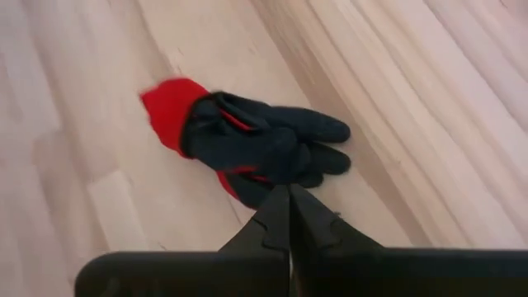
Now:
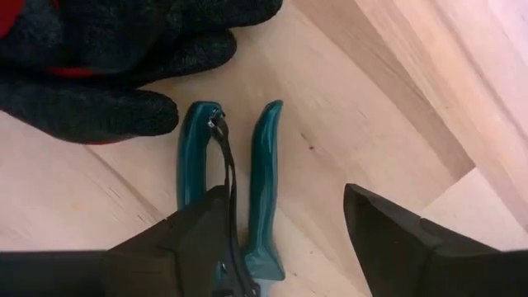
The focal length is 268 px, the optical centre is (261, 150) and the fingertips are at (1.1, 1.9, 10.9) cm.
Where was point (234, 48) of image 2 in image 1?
[324, 181]
